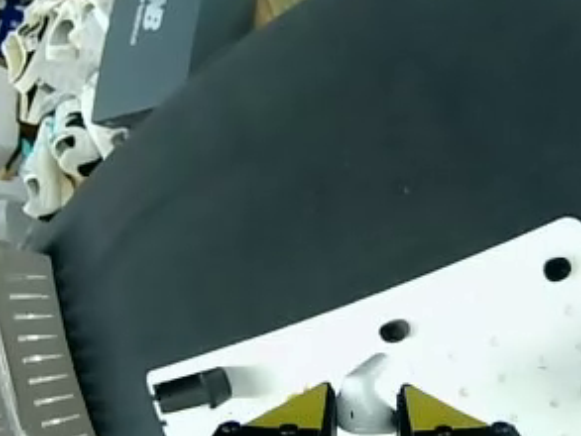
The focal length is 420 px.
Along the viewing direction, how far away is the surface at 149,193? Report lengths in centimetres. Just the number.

31

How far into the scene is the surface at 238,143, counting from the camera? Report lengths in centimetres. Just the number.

26

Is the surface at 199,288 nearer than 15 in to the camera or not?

yep

